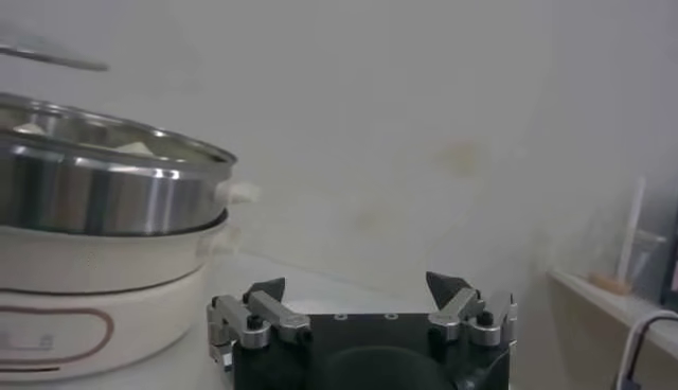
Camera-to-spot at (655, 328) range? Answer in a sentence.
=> The spot at (655, 328) appears at a camera distance of 48.0 centimeters.
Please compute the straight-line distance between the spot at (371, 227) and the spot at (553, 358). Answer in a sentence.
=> Going straight from the spot at (371, 227) to the spot at (553, 358) covers 51.8 centimeters.
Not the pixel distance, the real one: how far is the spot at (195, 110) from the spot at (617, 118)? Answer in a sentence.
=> The straight-line distance between the spot at (195, 110) and the spot at (617, 118) is 86.0 centimeters.
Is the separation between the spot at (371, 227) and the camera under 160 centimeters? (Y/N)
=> Y
